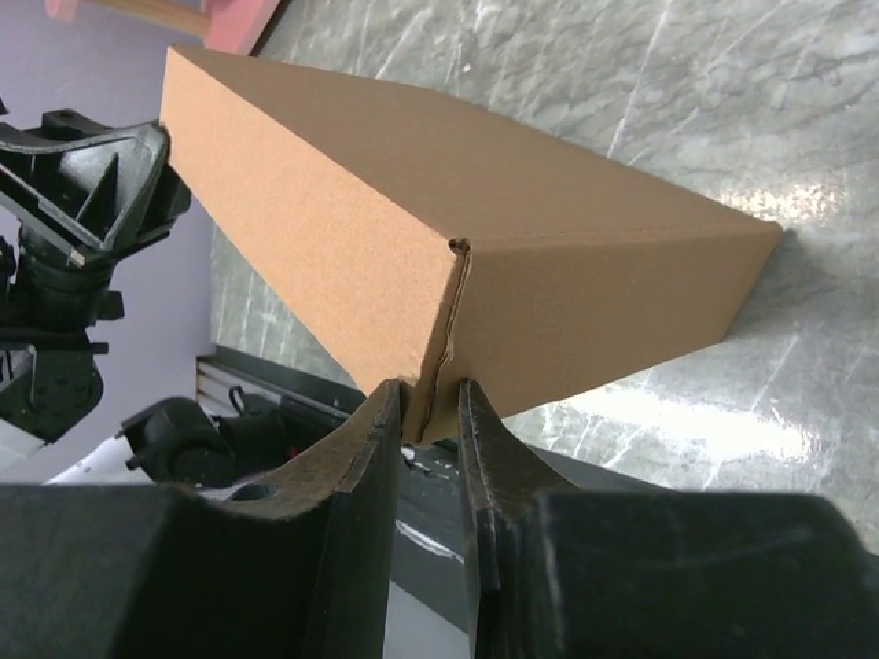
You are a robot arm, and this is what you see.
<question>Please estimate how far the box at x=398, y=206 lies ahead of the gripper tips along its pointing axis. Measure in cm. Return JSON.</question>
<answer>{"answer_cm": 3.1}</answer>
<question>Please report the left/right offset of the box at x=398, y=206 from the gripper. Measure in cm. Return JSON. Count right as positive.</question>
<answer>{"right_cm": -0.8}</answer>
